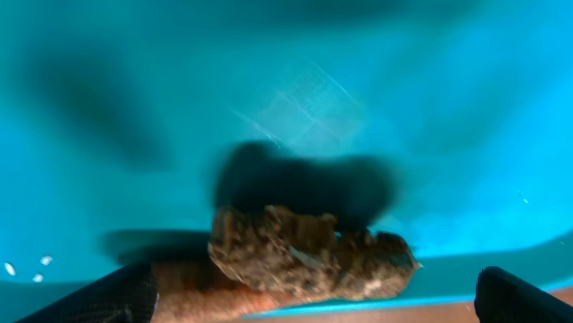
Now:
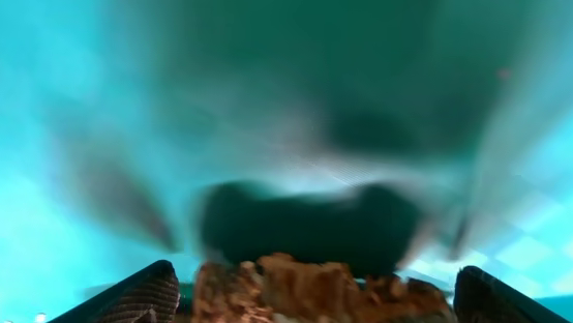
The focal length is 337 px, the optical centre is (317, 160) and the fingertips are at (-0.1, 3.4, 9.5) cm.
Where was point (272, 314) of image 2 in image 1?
[288, 245]
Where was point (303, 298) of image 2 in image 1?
[305, 238]
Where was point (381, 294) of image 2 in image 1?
[357, 242]
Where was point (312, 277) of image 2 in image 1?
[312, 223]
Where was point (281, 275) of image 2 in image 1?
[287, 220]
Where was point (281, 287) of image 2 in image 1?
[287, 229]
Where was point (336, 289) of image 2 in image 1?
[329, 234]
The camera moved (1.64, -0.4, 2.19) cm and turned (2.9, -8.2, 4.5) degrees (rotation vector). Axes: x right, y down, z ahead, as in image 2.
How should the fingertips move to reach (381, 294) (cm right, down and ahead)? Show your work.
In image 1: (357, 242)
Lens distortion: small
With the camera's turn undone = (357, 242) rotated by (-2.9, 8.2, -4.5) degrees = (415, 258)
Disparity in y = 258 - 294 = -36 px
Pixels from centre = 258 - 160 = 98 px
Depth = (focal length * move down - pixels from centre * move ahead) / disparity = (337 * (-0.4) - 98 * 2.19) / (-36) = (-134.8 - 214.62) / (-36) = -349.42 / (-36) = 9.7 cm
Right of the camera = (x - centre x) * depth / focal length = (381 - 317) * 9.7 / 337 = 1.8 cm
Down from the camera = (y - centre y) * depth / focal length = (294 - 160) * 9.7 / 337 = 3.9 cm
From the fingertips = (right, down, depth) - fingertips = (1.8, 3.9, 9.7) - (-0.1, 3.4, 9.5) = (1.9, 0.5, 0.2) cm
Between the fingers? yes
